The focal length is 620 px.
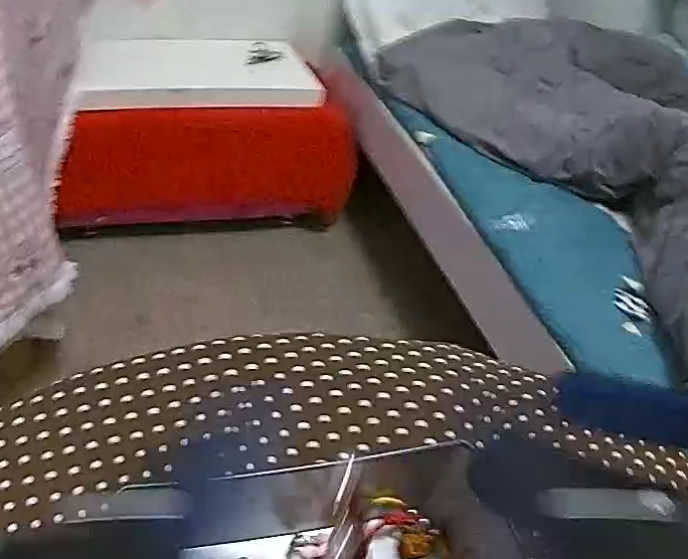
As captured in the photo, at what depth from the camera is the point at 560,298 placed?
0.920 metres

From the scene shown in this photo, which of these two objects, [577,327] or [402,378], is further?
[577,327]

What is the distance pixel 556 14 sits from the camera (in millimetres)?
1745

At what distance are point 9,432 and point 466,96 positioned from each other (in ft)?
3.803

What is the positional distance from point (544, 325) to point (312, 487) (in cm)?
72.5

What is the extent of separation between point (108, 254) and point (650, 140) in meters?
1.176

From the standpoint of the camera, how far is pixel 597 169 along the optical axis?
1.104m

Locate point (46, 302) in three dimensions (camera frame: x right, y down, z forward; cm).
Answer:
(-43.9, 3.9, 84.8)

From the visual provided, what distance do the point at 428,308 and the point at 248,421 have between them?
117.9 cm

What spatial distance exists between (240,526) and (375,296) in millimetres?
1224

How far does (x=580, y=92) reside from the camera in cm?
122.9

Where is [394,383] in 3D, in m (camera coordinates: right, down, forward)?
(0.029, 0.059, 0.352)

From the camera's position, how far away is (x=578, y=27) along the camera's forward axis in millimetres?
1444

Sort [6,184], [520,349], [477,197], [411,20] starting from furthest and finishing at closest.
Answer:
1. [411,20]
2. [477,197]
3. [520,349]
4. [6,184]

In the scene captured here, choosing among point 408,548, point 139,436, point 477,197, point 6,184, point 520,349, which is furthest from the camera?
point 477,197

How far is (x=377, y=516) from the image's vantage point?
0.271m

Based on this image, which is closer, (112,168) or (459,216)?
(459,216)

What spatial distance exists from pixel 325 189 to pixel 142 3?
65.8 centimetres

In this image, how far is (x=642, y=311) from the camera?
3.022ft

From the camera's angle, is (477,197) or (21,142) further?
(477,197)

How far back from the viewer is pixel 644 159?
103.6cm

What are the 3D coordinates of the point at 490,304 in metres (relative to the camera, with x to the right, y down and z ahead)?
(0.246, 0.043, 1.033)

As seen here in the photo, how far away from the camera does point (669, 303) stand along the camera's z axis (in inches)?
33.93
